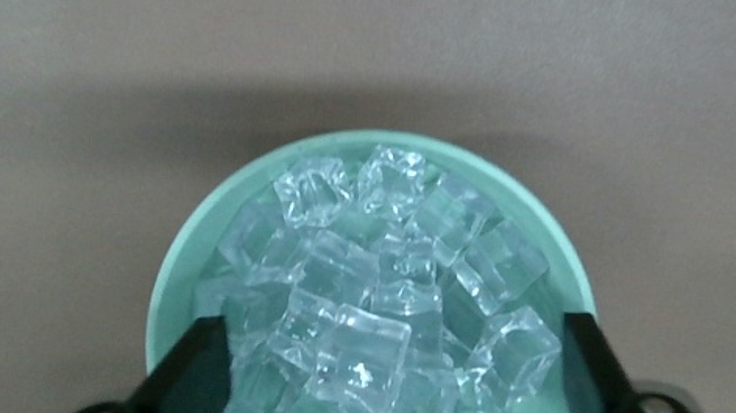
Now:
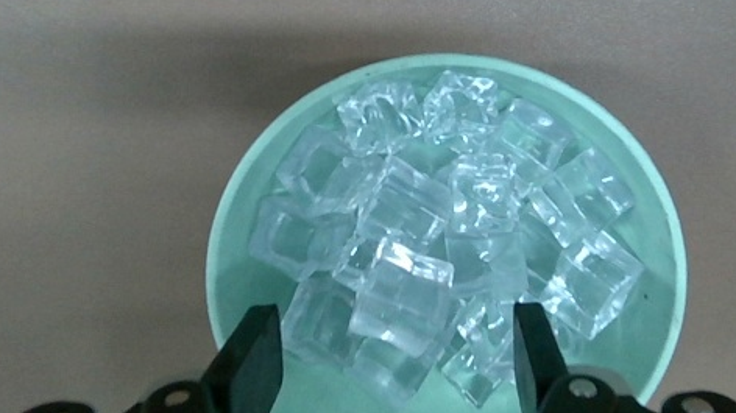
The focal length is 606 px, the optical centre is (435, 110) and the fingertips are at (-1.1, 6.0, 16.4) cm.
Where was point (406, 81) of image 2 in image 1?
[338, 158]
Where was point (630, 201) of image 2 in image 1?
[546, 270]
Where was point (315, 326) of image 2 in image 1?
[249, 391]
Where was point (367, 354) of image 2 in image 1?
out of view
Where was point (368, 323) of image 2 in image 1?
[299, 389]
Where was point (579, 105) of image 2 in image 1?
[500, 182]
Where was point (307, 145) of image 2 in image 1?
[247, 220]
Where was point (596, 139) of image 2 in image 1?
[516, 212]
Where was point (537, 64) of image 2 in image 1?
[467, 139]
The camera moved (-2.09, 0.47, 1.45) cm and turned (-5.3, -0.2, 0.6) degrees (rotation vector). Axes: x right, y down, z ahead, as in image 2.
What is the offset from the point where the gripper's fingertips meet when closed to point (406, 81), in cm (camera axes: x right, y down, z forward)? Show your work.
In image 1: (338, 158)
Lens distortion: small
Without the rotation = (338, 158) rotated by (5.3, 0.2, -0.6) degrees = (341, 103)
Shift in x = 341 - 406 = -65 px
Pixels from centre = 341 - 435 = -94 px
Depth = (focal length × move right - pixels from centre × move ahead) / shift = (606 × (-2.09) - (-94) × 1.45) / (-65) = (-1266.54 - (-136.3)) / (-65) = -1130.24 / (-65) = 17.4 cm
Right of the camera = (x - centre x) × depth / focal length = (406 - 435) × 17.4 / 606 = -0.8 cm
Down from the camera = (y - centre y) × depth / focal length = (81 - 110) × 17.4 / 606 = -0.8 cm
From the fingertips = (right, down, depth) - fingertips = (-0.8, -0.8, 17.4) - (-1.1, 6.0, 16.4) = (0.3, -6.8, 1.0) cm
Between the fingers? no
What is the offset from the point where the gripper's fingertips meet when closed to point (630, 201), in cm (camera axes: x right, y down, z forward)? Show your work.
In image 1: (546, 270)
Lens distortion: small
Without the rotation = (546, 270) rotated by (5.3, 0.2, -0.6) degrees = (547, 210)
Shift in x = 547 - 630 = -83 px
Pixels from centre = 547 - 435 = 112 px
Depth = (focal length × move right - pixels from centre × move ahead) / shift = (606 × (-2.09) - 112 × 1.45) / (-83) = (-1266.54 - 162.4) / (-83) = -1428.94 / (-83) = 17.2 cm
Right of the camera = (x - centre x) × depth / focal length = (630 - 435) × 17.2 / 606 = 5.5 cm
Down from the camera = (y - centre y) × depth / focal length = (201 - 110) × 17.2 / 606 = 2.6 cm
From the fingertips = (right, down, depth) - fingertips = (5.5, 2.6, 17.2) - (-1.1, 6.0, 16.4) = (6.6, -3.4, 0.8) cm
Between the fingers? no
